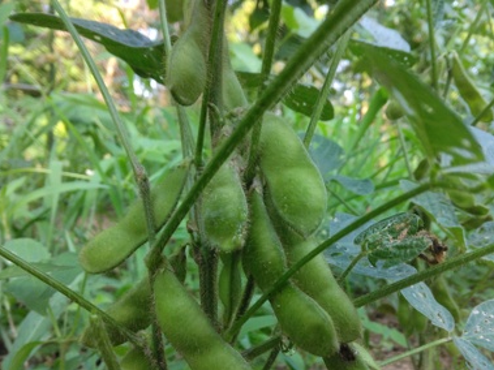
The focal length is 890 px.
> How long is the overlapping pod @ [288, 297] physically?
a: 0.02 m
b: 0.03 m
c: 0.01 m
d: 0.05 m
d
> I want to know how far the overlapping pod @ [288, 297] is from the leaf @ [111, 41].
a: 0.06 m
b: 0.12 m
b
> What is the distance between the camera and the leaf @ [111, 41]?
a: 0.63 m
b: 0.31 m
b
